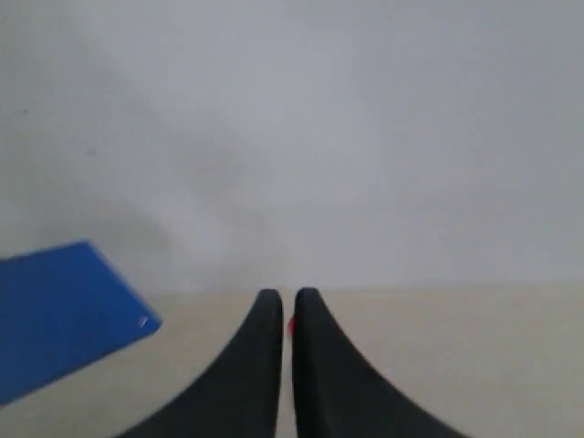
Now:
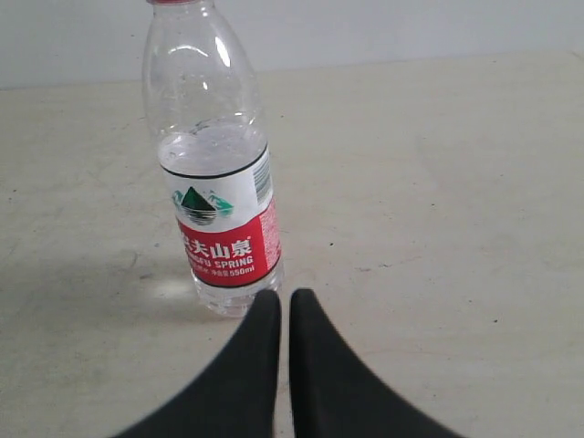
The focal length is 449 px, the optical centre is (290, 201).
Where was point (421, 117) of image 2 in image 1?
[510, 352]
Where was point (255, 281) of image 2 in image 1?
out of view
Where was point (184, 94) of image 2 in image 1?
hidden
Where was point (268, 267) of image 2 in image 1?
out of view
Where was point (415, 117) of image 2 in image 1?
[504, 351]
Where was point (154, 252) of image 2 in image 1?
out of view
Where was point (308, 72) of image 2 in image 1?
[408, 291]
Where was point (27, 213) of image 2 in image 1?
hidden
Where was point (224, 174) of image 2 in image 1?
out of view
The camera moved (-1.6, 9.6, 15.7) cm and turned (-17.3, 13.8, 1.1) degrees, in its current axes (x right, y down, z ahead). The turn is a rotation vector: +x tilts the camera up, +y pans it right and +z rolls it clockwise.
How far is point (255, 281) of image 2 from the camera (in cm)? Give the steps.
Match in image 1: out of view, so can't triangulate
Depth ~ 30.6 cm
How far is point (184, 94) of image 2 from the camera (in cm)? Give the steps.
Match in image 1: hidden, so can't triangulate
Depth ~ 22.4 cm
